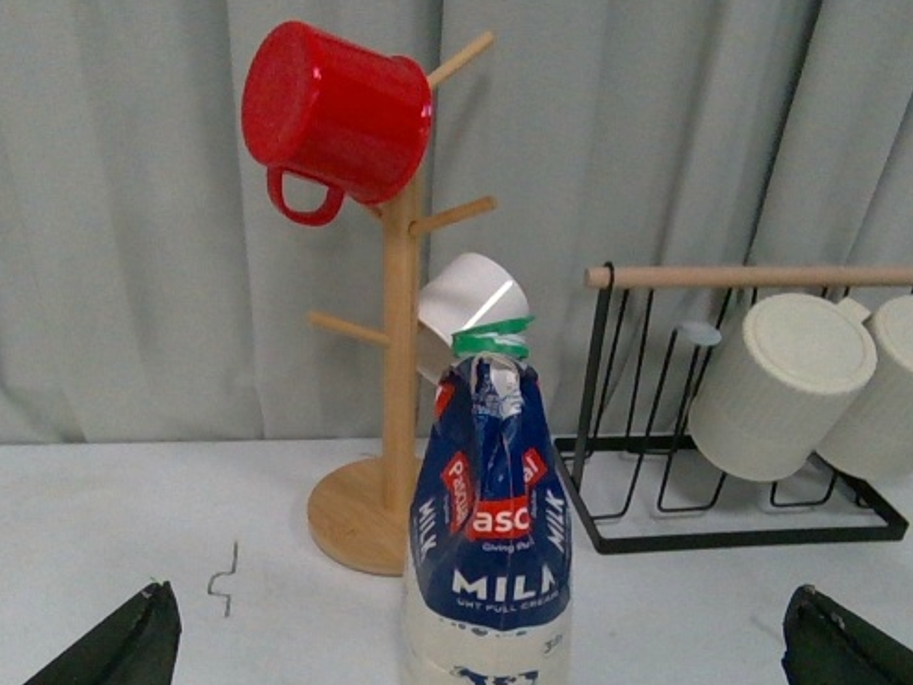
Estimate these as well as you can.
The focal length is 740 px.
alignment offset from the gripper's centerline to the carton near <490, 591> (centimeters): 2.5 to the right, 12.0 down
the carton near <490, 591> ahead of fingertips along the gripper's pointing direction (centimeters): 13.4
